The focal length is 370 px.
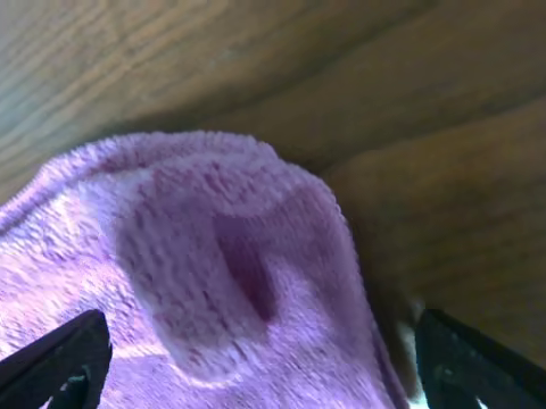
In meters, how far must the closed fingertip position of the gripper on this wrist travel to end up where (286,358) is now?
0.011

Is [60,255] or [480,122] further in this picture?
[60,255]

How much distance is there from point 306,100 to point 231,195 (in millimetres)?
36

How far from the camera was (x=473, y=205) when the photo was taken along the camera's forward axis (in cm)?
9.0

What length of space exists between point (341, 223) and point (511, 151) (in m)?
0.041

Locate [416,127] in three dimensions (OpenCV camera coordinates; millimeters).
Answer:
(36, -19, 93)

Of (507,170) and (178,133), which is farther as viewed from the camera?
(178,133)

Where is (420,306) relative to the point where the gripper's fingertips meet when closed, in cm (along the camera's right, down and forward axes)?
(4.2, -0.8, 0.2)

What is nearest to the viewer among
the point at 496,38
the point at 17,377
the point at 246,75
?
the point at 17,377

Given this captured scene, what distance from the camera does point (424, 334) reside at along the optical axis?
0.088 m

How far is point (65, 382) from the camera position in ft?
0.247

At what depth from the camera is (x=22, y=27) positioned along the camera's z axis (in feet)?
0.490

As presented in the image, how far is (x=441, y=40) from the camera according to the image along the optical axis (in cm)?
8.8

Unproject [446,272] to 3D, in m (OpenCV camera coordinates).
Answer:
(0.043, 0.017, 0.094)

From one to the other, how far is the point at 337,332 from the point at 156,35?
10.9 centimetres

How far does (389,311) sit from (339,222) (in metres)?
0.030

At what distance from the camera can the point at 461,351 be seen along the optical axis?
0.074m

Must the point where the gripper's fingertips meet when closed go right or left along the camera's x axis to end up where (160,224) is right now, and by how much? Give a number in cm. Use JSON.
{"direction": "left", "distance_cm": 2.2}

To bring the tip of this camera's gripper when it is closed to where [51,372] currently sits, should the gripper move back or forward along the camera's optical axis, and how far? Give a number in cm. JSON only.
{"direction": "back", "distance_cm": 2.4}

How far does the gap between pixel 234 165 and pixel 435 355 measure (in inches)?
2.46

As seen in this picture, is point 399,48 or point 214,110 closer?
point 399,48

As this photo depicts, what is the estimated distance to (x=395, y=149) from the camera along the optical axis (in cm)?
9.5

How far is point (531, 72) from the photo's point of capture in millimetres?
82

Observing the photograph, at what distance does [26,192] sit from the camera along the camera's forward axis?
0.471ft

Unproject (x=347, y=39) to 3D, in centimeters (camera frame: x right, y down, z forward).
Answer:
(1.9, -4.3, 9.7)

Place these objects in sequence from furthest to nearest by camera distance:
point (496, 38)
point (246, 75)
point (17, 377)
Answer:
point (246, 75), point (496, 38), point (17, 377)
